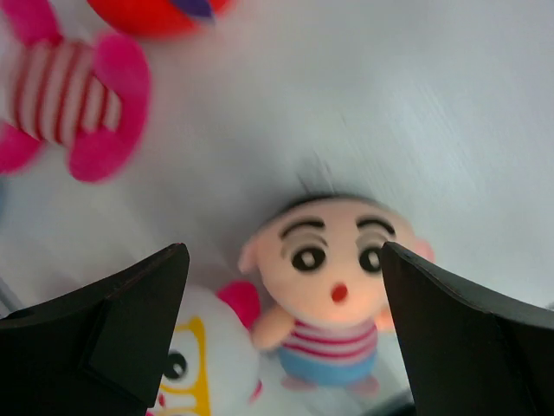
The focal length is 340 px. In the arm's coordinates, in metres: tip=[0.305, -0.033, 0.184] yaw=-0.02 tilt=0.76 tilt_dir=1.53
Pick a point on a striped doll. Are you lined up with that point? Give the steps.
Striped doll: at (75, 95)
Where the gripper would land, going straight down: (282, 219)
Gap right in the picture ≈ -0.145 m
Gap up in the picture ≈ 0.088 m
Picture right, in the arm's axes = (cos(yaw), sin(yaw)) = (cos(-0.02), sin(-0.02)) = (1.000, -0.020)
Picture up, in the arm's axes = (-sin(yaw), cos(yaw)) = (0.020, 1.000)
Move = gap right · picture right + gap up · picture up = -0.145 · (1.000, -0.020) + 0.088 · (0.020, 1.000) = (-0.143, 0.091) m
New position = tip + move = (0.305, -0.033) + (-0.143, 0.091) = (0.162, 0.058) m
Length of the move = √((-0.143)² + 0.091²) = 0.169 m
Lined up (within 0.02 m)? 0.169 ≥ 0.02, so no
